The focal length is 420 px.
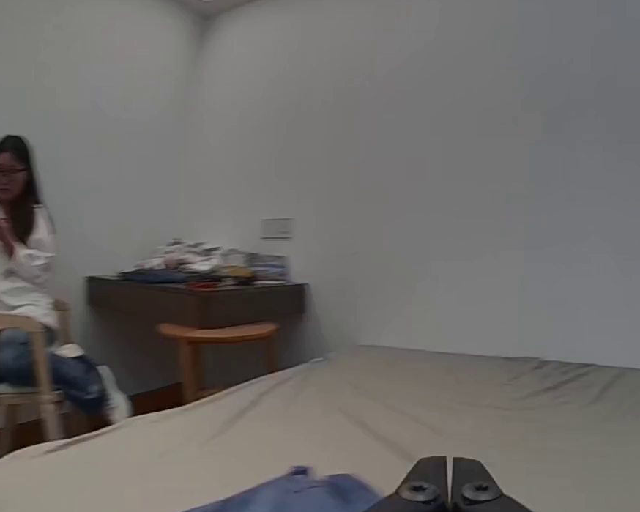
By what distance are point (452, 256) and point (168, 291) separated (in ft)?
3.576

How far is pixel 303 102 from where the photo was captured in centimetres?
194.7

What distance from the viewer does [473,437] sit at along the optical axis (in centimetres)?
76.1

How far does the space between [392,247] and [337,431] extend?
966 millimetres

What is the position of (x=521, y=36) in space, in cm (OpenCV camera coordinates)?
(74.9, -91.2, 140.1)

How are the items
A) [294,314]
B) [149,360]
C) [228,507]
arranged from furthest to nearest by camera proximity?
[149,360] → [294,314] → [228,507]

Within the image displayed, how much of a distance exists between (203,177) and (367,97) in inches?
40.56

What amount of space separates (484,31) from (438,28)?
208 millimetres

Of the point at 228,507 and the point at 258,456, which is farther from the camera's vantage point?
the point at 258,456

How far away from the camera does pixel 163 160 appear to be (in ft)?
7.617

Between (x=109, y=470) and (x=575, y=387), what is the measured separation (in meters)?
1.185

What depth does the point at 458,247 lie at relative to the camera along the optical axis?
1525 mm

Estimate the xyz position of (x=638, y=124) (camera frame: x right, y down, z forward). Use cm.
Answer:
(111.2, -51.2, 115.2)

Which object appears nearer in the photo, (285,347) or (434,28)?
(434,28)

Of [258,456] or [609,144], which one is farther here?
[609,144]

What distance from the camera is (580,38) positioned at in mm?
1271

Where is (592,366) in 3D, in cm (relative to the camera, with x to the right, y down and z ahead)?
(93.4, 39.5, 119.8)

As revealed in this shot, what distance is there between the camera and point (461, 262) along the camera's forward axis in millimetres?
1515

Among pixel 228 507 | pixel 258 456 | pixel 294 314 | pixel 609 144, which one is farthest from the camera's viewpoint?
pixel 294 314

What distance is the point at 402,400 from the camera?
103.0 cm

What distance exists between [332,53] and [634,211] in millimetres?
1510

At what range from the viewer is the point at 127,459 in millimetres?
684

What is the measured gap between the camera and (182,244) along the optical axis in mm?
2040
